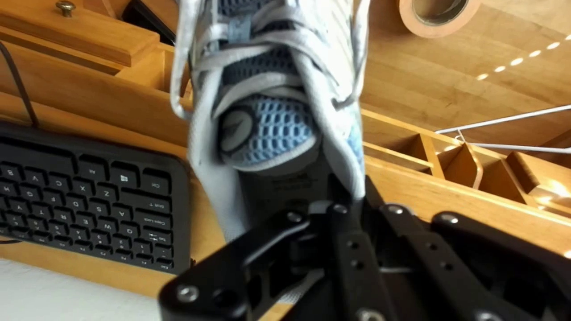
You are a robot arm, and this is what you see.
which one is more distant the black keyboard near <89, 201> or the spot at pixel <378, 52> spot at pixel <378, 52>
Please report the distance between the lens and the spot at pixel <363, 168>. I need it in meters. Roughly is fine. 0.14
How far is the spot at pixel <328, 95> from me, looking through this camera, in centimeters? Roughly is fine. 12
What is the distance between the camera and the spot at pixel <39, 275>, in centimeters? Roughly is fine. 41
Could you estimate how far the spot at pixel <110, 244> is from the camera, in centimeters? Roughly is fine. 29
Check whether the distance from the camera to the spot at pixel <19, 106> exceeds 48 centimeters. no
